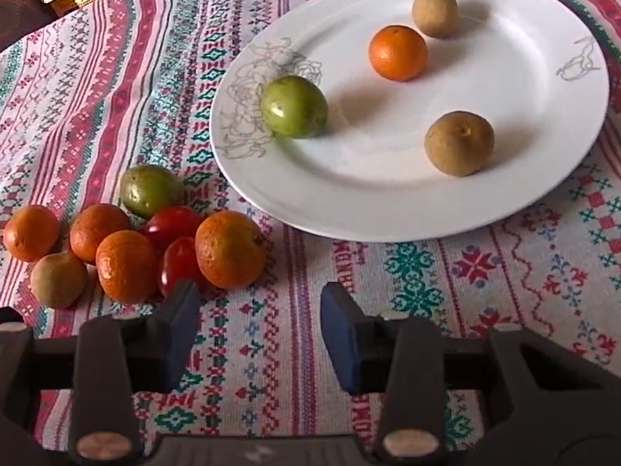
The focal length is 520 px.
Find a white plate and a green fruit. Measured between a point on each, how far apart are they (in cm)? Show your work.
White plate: at (522, 61), depth ≈ 23.8 cm
Green fruit: at (292, 106), depth ≈ 23.8 cm
Offset across the image ≈ 12.2 cm
Depth offset = 23.8 − 23.8 = 0.0 cm
Straight-line distance = √(offset across the image² + depth offset²) = √(12.2² + 0.0²) = 12.2 cm
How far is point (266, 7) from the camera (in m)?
0.360
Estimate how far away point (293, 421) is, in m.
0.164
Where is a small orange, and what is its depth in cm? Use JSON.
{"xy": [397, 48], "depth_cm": 24.7}
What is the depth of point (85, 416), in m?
0.062
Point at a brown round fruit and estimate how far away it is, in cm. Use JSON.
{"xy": [459, 140], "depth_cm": 19.1}
